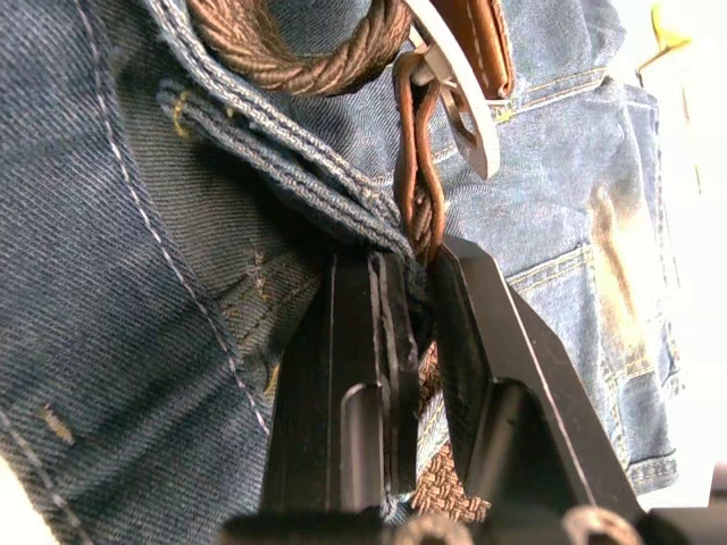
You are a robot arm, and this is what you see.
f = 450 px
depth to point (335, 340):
6.6 centimeters
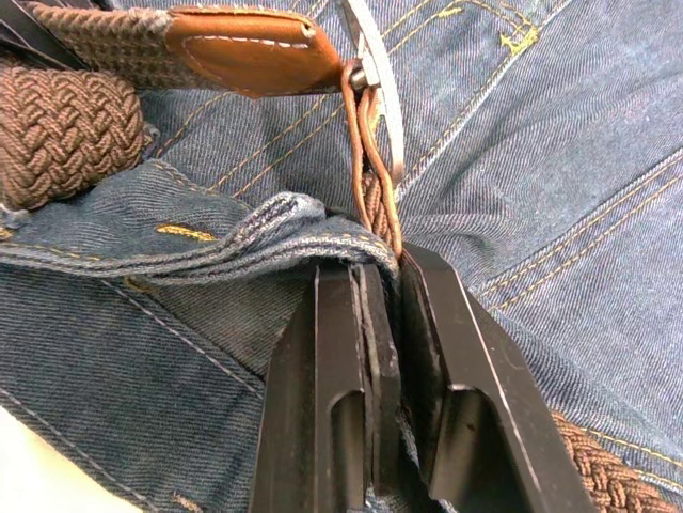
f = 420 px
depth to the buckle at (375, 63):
8.7 centimeters
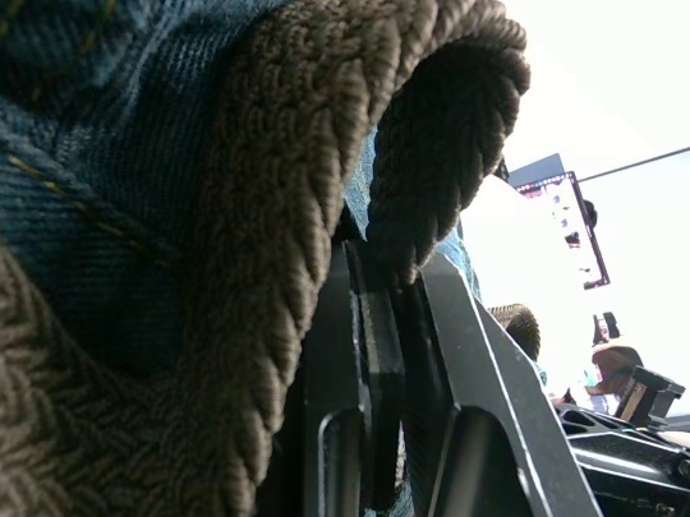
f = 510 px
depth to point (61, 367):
6.1 centimeters
